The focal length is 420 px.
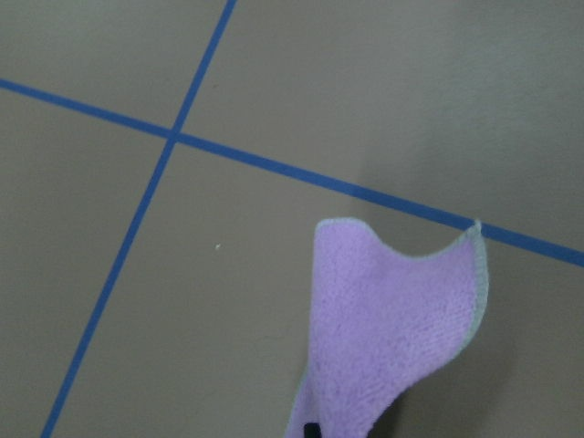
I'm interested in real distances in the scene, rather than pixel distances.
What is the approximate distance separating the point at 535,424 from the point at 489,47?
281 millimetres

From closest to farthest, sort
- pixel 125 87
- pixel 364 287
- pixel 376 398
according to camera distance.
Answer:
1. pixel 376 398
2. pixel 364 287
3. pixel 125 87

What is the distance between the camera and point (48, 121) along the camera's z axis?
44.5cm

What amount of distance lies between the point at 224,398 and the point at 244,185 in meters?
0.177

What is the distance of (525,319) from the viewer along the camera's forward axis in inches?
11.61

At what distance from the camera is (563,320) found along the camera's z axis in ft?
0.947

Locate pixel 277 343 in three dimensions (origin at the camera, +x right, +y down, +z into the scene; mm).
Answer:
(-12, 101, 337)

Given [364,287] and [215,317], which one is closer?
[364,287]

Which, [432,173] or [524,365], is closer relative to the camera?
[524,365]

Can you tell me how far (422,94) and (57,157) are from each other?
0.361m

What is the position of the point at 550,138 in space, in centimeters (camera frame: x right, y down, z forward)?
(19.1, -5.9, 31.3)

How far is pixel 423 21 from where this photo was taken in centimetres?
35.7

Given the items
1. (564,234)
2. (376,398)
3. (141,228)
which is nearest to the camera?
(376,398)

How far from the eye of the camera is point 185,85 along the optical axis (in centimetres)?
40.9

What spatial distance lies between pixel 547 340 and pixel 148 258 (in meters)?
0.324

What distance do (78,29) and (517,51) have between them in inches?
17.19

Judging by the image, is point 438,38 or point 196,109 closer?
point 438,38

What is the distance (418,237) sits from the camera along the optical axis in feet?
1.065

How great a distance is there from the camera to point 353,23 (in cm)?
37.4

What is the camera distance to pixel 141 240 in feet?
1.273

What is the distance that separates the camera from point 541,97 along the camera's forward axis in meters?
0.320

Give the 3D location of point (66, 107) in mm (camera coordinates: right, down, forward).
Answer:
(-238, -116, 442)

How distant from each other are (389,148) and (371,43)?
0.319 ft
